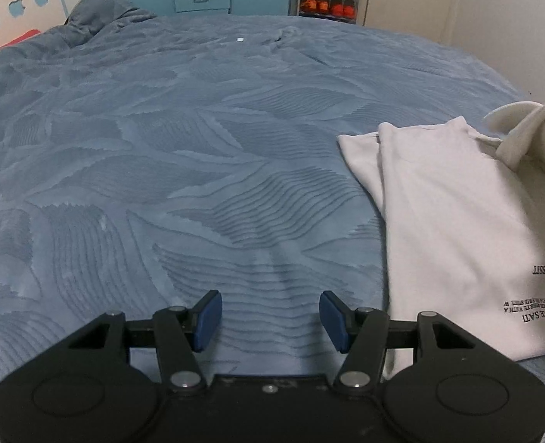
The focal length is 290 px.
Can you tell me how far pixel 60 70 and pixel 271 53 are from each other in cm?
52.9

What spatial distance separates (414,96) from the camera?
41.0 cm

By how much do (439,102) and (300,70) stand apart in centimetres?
25.1

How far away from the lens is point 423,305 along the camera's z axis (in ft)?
0.56

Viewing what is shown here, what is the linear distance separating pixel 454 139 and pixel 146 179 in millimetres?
375

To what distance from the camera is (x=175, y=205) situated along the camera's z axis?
0.772 ft

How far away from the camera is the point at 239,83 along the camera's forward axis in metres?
0.41

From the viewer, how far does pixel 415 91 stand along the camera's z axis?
430 millimetres

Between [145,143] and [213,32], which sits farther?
[213,32]

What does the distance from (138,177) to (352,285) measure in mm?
215

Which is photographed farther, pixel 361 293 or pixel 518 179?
pixel 518 179

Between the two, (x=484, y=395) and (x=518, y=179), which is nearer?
(x=484, y=395)

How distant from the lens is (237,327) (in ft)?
0.55

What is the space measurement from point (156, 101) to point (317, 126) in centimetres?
23.6

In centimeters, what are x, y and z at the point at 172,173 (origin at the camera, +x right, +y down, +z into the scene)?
(-9.5, -4.6, 26.4)

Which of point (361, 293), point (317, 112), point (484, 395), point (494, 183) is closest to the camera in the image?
point (484, 395)

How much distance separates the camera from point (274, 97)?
375mm

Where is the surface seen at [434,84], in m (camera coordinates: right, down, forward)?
(0.337, -0.289, 0.487)

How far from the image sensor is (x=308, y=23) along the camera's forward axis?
827 millimetres

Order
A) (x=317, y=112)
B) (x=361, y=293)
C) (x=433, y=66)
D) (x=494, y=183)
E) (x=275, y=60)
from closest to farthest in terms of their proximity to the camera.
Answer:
1. (x=361, y=293)
2. (x=494, y=183)
3. (x=317, y=112)
4. (x=275, y=60)
5. (x=433, y=66)

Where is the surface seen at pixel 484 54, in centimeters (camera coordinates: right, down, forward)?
(159.1, -127.5, 146.0)

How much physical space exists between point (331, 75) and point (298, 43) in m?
0.27

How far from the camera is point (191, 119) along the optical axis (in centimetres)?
33.7
